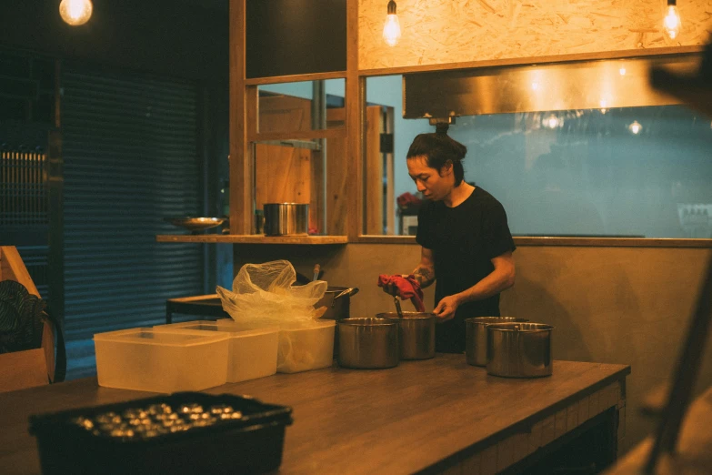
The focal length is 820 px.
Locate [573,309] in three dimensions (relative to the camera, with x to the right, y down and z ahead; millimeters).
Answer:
(1158, 385, 4359)

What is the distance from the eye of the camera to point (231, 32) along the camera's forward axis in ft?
18.1

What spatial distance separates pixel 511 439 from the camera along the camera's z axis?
1978 millimetres

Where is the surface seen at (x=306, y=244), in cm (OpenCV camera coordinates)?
(-30, 4, 504)

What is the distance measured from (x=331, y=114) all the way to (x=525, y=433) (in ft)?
11.3

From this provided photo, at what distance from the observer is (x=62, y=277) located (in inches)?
260

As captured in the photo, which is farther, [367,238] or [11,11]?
[11,11]

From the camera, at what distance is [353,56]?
503 centimetres

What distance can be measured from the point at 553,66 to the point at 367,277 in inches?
63.9

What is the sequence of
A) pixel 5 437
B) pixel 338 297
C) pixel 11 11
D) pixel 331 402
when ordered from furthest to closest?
pixel 11 11
pixel 338 297
pixel 331 402
pixel 5 437

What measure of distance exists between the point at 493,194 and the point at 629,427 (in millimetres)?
1500

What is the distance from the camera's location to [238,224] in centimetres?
547

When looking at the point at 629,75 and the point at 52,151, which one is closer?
the point at 629,75

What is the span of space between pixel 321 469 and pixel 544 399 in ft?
3.00

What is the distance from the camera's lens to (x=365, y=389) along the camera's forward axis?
2.35 m

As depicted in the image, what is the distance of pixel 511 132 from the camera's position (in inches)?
185

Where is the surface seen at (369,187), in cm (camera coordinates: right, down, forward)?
(8, -31, 510)

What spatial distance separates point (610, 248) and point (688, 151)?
63 centimetres

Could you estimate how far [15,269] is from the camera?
3.52 meters

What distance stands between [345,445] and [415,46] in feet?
11.5

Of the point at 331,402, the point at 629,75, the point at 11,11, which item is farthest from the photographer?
the point at 11,11

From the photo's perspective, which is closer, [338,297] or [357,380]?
[357,380]

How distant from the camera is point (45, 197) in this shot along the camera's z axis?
646 centimetres
